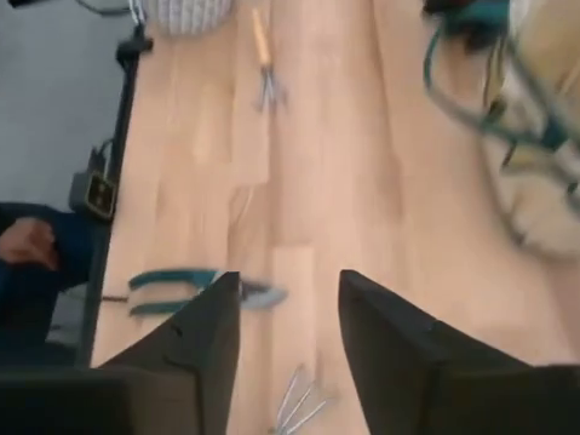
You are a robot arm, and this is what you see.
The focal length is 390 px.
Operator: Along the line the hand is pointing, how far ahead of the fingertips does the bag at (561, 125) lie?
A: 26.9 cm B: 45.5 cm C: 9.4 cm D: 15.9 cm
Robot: D
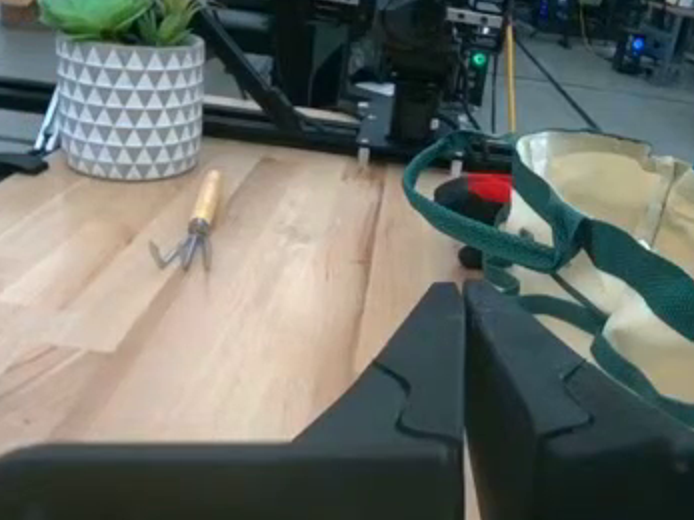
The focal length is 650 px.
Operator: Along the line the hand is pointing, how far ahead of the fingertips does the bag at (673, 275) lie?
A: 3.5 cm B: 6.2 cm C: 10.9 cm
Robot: C
